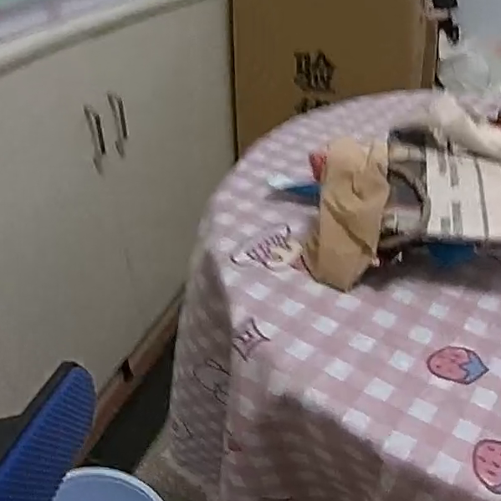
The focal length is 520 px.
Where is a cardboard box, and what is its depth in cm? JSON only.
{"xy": [333, 37], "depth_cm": 114.2}
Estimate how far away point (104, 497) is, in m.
0.648
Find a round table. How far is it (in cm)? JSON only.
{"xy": [383, 371], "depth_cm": 25.3}
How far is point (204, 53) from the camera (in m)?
1.142
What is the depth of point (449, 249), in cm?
31.6
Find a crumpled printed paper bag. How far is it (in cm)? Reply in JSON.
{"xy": [475, 187], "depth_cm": 31.5}
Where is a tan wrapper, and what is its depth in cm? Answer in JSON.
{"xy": [350, 221], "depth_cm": 30.4}
